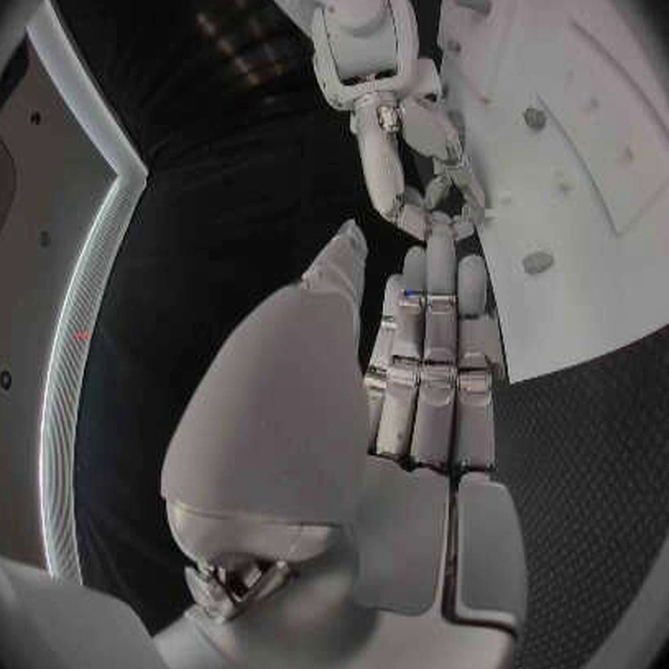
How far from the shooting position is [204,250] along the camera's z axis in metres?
0.901

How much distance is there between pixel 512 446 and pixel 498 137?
28.4 centimetres

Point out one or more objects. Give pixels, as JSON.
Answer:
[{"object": "task board", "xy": [607, 175]}, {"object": "peg", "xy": [538, 262]}]

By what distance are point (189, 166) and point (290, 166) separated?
80.2 centimetres

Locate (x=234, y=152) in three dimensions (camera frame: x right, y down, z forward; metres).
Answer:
(-0.619, -0.893, 1.118)

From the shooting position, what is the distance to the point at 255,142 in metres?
1.115

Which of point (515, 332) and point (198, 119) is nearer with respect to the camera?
point (515, 332)

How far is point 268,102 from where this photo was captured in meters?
1.158

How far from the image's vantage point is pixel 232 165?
107.5 centimetres

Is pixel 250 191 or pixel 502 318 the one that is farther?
pixel 250 191

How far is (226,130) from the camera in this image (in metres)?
1.170

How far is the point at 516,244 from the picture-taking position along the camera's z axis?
17.8 centimetres

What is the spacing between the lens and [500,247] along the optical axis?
0.207 m

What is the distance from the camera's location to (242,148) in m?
1.114

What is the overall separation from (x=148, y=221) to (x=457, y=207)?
62.45 inches

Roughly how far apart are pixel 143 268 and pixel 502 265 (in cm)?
141.1

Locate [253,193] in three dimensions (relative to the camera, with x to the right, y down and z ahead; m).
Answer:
(-0.394, -0.551, 0.970)

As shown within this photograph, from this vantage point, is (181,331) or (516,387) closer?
(516,387)
